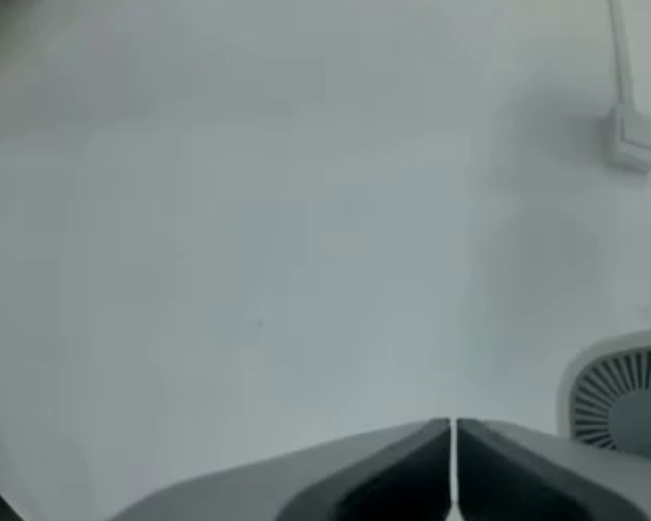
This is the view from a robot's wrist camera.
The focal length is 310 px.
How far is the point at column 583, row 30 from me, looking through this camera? 0.35 m
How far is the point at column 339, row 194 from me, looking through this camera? 0.47 m
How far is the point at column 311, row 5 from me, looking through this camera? 0.55 m
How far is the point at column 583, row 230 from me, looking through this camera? 0.33 m
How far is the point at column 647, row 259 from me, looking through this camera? 0.29 m
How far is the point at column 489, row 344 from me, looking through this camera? 0.36 m
